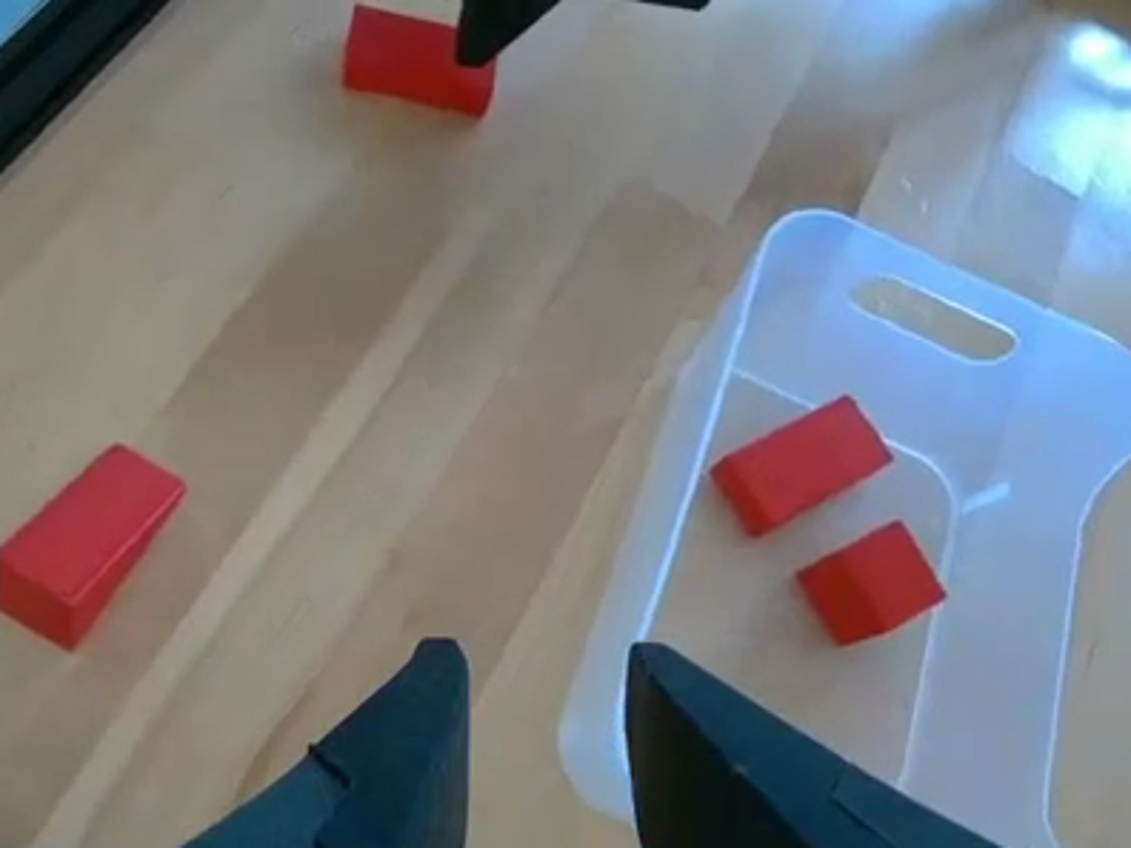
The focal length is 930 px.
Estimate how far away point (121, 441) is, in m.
0.31
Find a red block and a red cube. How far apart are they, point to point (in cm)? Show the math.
Red block: at (64, 561), depth: about 27.3 cm
Red cube: at (786, 472), depth: about 32.4 cm
Gap in the image plane: about 23.4 cm
Depth gap = 32.4 - 27.3 = 5.1 cm
Distance = sqrt(gap in the image plane^2 + depth gap^2) = sqrt(23.4^2 + 5.1^2) = 23.9 cm
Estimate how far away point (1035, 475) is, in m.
0.32
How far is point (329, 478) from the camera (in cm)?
32.0
